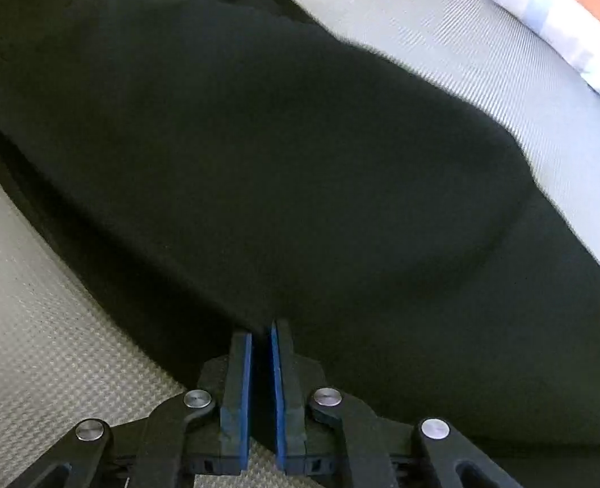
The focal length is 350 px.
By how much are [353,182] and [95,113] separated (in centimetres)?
11.3

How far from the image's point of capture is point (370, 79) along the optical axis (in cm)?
14.3

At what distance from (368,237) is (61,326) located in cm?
13.0

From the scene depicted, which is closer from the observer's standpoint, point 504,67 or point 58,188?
point 58,188

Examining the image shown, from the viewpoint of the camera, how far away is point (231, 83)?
0.432ft

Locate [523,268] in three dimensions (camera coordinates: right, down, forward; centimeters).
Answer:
(9.9, 1.1, 13.1)

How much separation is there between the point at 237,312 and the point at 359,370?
0.044 meters

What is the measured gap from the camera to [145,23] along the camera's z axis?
138 mm

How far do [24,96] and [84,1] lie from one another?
78 mm

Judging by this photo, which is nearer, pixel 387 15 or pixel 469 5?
pixel 387 15

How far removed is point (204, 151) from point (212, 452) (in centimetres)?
10.1

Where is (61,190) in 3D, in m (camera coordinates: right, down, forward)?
(-0.092, -0.021, 0.112)

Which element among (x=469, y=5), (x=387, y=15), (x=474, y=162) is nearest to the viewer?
(x=474, y=162)

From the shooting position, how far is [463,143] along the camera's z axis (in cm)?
14.2

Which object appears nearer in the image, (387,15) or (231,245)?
(231,245)

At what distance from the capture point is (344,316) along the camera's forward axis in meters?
0.111

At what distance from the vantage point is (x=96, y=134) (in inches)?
4.78

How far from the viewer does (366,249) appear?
0.119 meters

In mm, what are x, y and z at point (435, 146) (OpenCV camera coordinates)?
(59, -41, 139)

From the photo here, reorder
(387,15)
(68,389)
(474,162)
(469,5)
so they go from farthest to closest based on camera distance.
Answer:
(469,5)
(387,15)
(474,162)
(68,389)

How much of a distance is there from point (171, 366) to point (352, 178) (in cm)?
9.5

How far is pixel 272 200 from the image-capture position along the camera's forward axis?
0.397ft

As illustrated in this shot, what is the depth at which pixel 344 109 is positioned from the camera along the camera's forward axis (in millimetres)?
138
